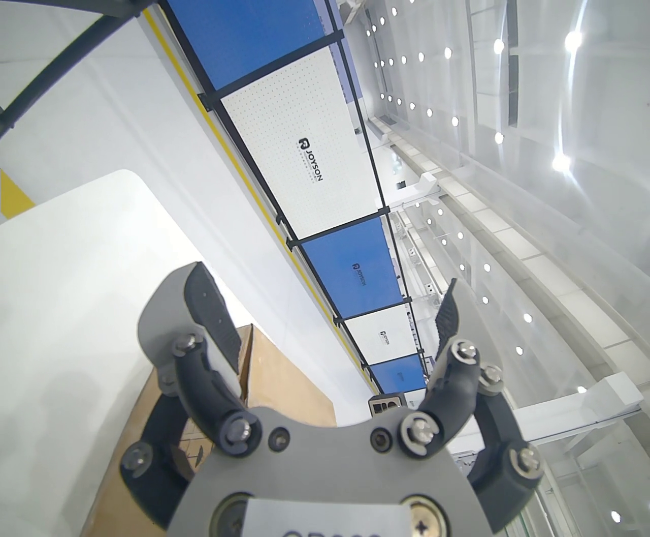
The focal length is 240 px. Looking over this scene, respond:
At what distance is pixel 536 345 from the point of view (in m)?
4.745

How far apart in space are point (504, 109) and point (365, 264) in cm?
429.0

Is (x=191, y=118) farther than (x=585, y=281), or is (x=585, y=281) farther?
(x=585, y=281)

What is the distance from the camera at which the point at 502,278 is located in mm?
5345

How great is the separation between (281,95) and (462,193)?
18.979ft

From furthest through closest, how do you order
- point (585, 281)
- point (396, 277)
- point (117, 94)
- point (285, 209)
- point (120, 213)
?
point (585, 281), point (396, 277), point (285, 209), point (117, 94), point (120, 213)

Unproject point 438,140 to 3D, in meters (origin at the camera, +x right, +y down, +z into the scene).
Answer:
(3.091, -3.652, 6.788)

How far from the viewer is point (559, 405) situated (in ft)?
12.516

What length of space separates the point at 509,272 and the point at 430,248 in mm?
2281

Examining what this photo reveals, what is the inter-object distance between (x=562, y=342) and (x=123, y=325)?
19.584 ft

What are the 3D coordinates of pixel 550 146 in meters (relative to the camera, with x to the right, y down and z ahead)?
(3.673, -2.045, 3.774)

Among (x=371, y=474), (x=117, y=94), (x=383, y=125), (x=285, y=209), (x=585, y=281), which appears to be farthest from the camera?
(x=383, y=125)

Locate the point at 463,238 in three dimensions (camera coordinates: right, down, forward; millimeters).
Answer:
(3576, -799, 6419)

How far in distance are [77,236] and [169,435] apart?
376 millimetres

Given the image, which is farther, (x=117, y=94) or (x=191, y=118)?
(x=191, y=118)

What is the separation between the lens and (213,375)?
0.071m

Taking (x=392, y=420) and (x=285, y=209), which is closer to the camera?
(x=392, y=420)

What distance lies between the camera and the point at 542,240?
4616mm

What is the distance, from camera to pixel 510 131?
4455 mm

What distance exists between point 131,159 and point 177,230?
3.377 ft

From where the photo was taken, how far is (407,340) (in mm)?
3703

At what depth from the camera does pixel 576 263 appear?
13.051 ft

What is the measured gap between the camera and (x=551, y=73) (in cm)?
318.7
